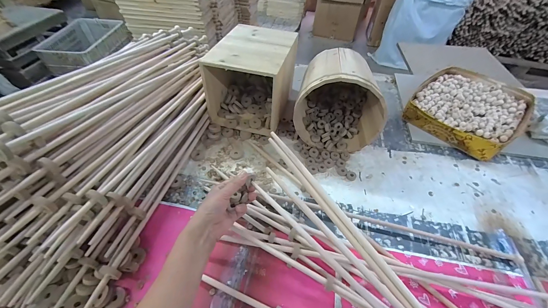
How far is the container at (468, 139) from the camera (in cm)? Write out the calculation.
Edge pixels: (422, 82), (522, 134)
Real size ~ 37.7 cm
Apparent size = sqrt((522 - 422)**2 + (134 - 82)**2) = 113 px
Focal length ~ 240 px
Depth = focal length * real size / apparent size = 240 * 37.7 / 113 = 80.1 cm
